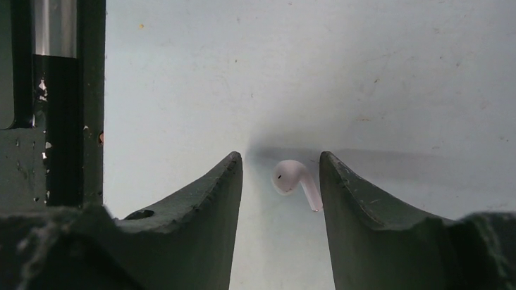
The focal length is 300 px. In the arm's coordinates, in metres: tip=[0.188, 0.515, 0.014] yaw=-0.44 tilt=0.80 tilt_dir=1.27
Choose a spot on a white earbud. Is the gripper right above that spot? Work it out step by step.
White earbud: at (292, 173)
Going straight down, the gripper lands at: (281, 155)
Error right in the picture ≈ 0.007 m
Error up in the picture ≈ -0.008 m
Picture right, in the arm's axes = (cos(yaw), sin(yaw)) = (cos(-0.44), sin(-0.44)) = (0.905, -0.426)
Picture up, in the arm's axes = (-sin(yaw), cos(yaw)) = (0.426, 0.905)
Move = error right × picture right + error up × picture up = 0.007 × (0.905, -0.426) + (-0.008) × (0.426, 0.905) = (0.003, -0.010) m
New position = tip + move = (0.188, 0.515) + (0.003, -0.010) = (0.191, 0.505) m
Length of the move = √(0.003² + (-0.010)²) = 0.010 m
Lined up (within 0.02 m)? 0.010 < 0.02, so yes
